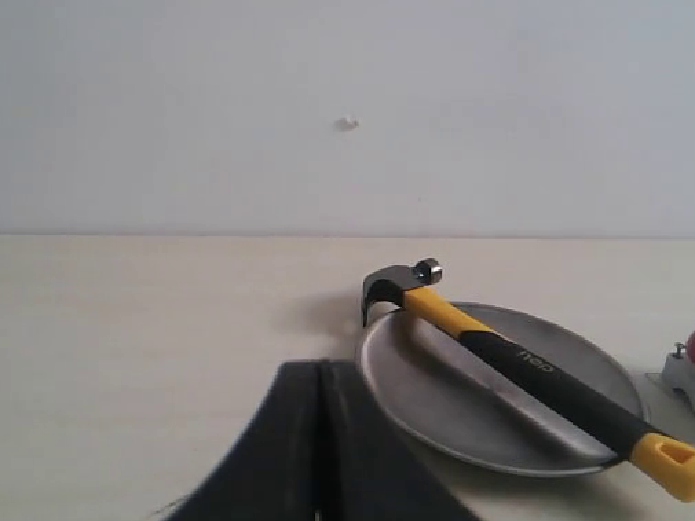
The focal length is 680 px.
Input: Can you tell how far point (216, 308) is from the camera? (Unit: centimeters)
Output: 56.1
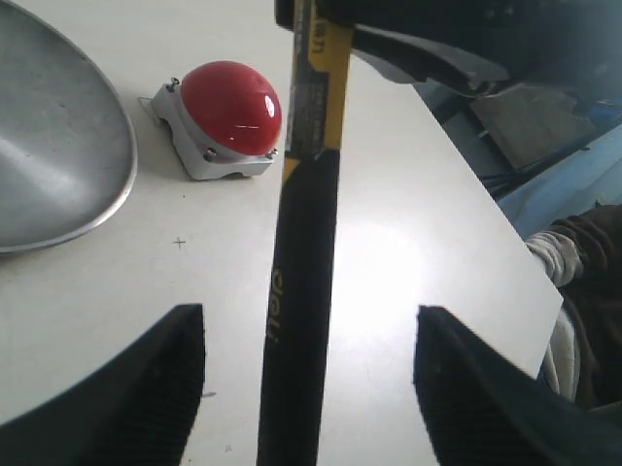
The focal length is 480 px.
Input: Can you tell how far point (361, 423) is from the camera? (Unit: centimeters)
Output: 36.7
